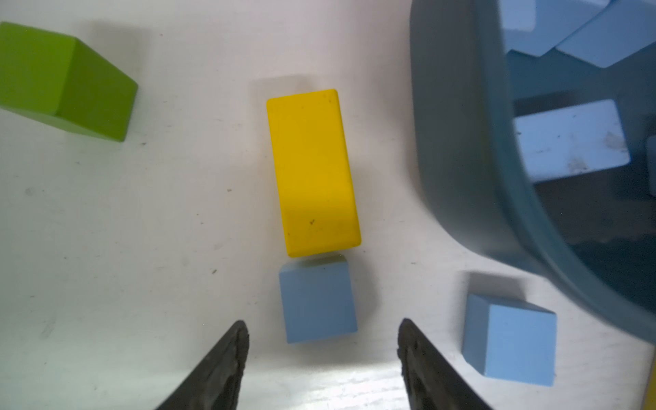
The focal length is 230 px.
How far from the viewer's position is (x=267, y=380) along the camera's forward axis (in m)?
0.11

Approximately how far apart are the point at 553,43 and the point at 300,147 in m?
0.13

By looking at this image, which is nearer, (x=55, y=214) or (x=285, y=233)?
(x=285, y=233)

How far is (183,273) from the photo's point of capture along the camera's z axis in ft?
0.36

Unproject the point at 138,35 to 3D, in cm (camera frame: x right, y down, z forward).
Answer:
(-9.5, -7.9, 11.7)

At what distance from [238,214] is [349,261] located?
5.8 cm

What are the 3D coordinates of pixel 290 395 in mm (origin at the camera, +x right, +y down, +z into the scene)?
(-15, 85, 107)

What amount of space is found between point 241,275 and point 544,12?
16.8cm

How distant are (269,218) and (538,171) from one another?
0.12 metres

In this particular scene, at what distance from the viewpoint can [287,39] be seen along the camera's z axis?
0.391 feet

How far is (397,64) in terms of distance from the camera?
0.393 feet

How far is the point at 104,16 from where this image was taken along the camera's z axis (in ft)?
0.39

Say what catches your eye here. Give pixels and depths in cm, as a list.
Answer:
- yellow block (314, 170): 8.6 cm

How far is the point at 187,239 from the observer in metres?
0.11

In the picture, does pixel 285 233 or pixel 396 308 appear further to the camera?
pixel 396 308

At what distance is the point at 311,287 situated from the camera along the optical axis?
0.10 metres

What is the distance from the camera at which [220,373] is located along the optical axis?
0.07 meters
